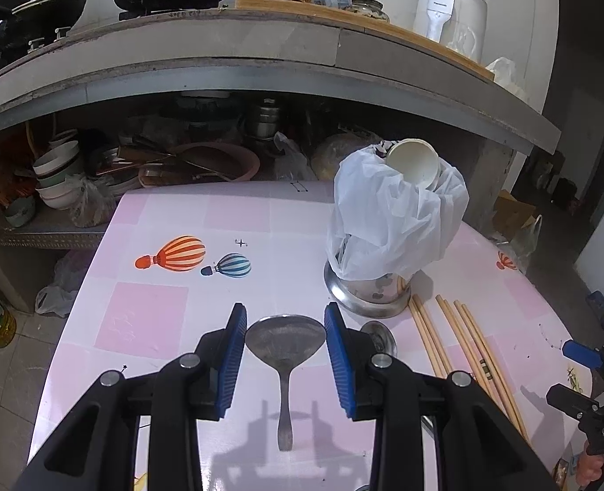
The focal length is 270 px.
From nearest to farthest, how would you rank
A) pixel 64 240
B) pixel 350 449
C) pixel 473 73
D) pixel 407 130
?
pixel 350 449
pixel 473 73
pixel 64 240
pixel 407 130

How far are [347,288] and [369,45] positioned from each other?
0.315m

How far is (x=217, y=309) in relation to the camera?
0.918 feet

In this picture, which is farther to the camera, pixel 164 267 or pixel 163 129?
pixel 163 129

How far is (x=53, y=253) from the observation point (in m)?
0.749

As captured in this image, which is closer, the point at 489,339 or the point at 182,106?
the point at 489,339

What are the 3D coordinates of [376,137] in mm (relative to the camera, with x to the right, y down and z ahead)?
(171, -241, 560)

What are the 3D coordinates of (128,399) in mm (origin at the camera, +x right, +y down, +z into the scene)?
(-53, 48, 61)

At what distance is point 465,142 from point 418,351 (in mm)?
491

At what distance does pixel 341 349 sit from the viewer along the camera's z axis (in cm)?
8.8

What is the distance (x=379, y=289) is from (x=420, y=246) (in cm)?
8.9

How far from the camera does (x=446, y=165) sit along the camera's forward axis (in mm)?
253

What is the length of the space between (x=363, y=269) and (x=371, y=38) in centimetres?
29.5

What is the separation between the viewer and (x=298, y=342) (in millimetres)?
123

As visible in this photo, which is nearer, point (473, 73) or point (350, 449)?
point (350, 449)

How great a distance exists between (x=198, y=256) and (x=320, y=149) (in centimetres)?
40.6

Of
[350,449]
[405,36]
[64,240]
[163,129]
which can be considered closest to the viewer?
[350,449]

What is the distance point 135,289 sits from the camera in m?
0.274

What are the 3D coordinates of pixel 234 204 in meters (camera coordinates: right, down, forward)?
(-0.105, -0.065, 0.412)

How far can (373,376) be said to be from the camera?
73 mm

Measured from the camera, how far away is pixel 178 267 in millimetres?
312

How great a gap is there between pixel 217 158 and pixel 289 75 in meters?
0.317

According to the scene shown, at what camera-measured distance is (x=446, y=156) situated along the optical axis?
582 millimetres
